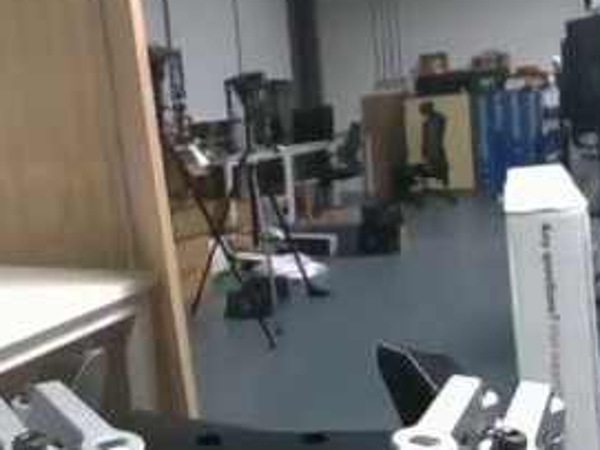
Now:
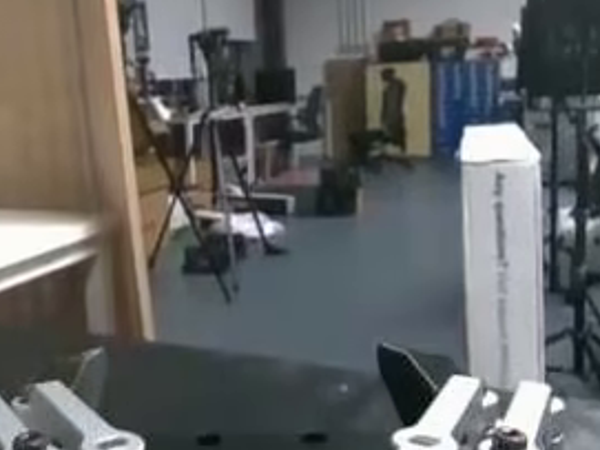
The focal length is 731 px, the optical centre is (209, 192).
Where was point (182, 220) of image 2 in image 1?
[223, 264]
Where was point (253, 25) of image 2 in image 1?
[289, 64]
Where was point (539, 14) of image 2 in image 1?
[579, 48]
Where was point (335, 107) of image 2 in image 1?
[374, 142]
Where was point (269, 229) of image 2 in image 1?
[311, 270]
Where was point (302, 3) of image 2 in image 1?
[337, 40]
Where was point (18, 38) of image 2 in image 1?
[56, 97]
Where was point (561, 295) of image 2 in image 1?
out of view
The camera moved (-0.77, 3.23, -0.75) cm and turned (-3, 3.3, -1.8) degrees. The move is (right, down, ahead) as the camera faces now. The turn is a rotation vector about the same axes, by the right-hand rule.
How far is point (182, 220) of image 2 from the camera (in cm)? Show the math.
Same point in image 1: (223, 264)
Lens distortion: small
Corrected for the turn = (223, 264) rotated by (3, -3.3, 1.8) degrees = (179, 225)
Disparity in y = 225 - 220 = 5 px, too small to triangulate
Estimated depth ≈ 488.3 cm
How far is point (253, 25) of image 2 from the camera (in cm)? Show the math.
Same point in image 1: (289, 64)
Lens distortion: small
Corrected for the turn = (289, 64) rotated by (3, -3.3, 1.8) degrees = (252, 27)
Disparity in y = 27 - 25 = 2 px, too small to triangulate
Estimated depth ≈ 801.0 cm
